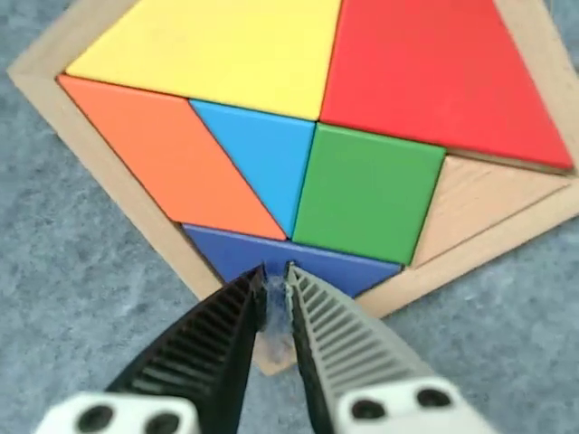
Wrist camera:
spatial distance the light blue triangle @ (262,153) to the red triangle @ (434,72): 4.8 cm
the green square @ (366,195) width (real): 3.5 cm
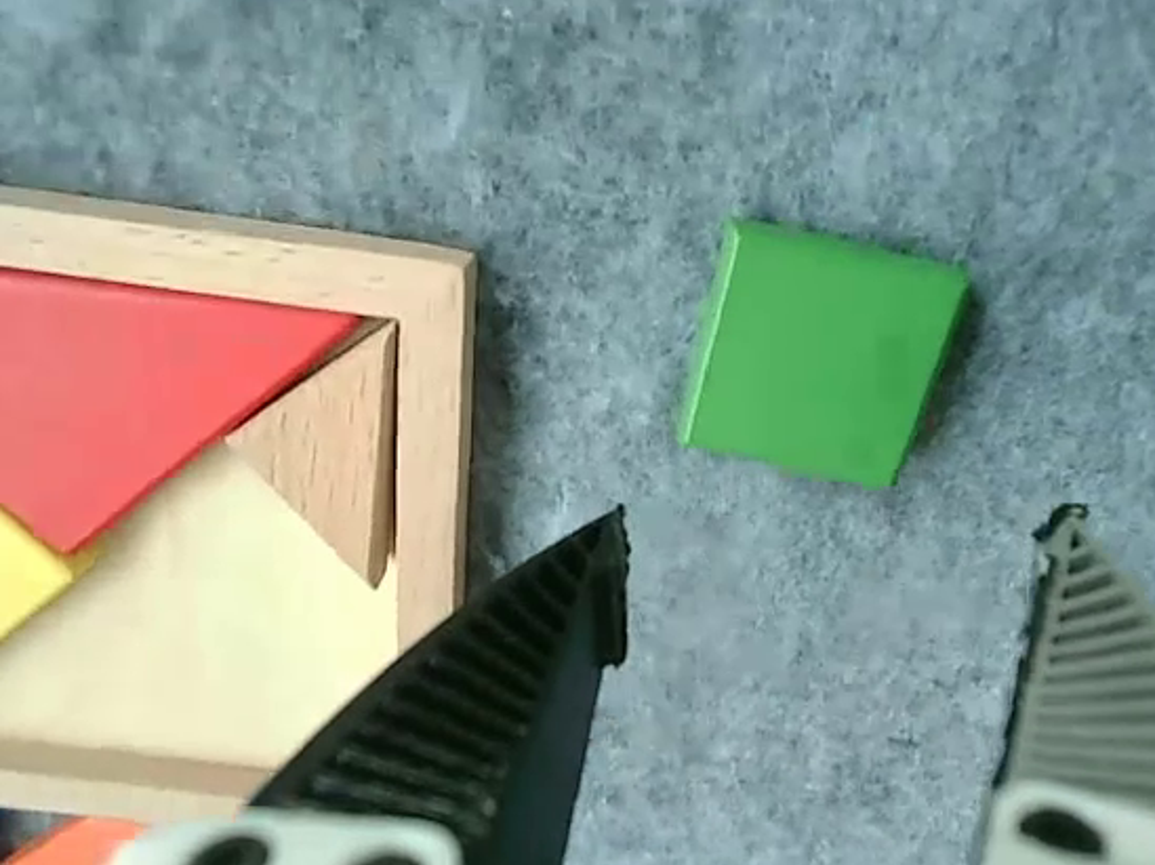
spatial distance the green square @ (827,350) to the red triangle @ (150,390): 10.0 cm
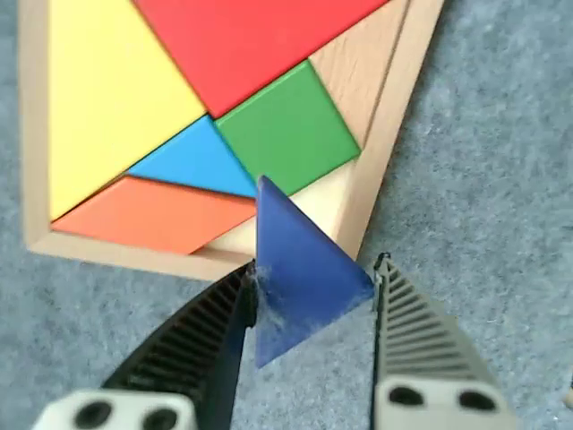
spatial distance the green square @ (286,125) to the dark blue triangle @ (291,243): 4.1 cm
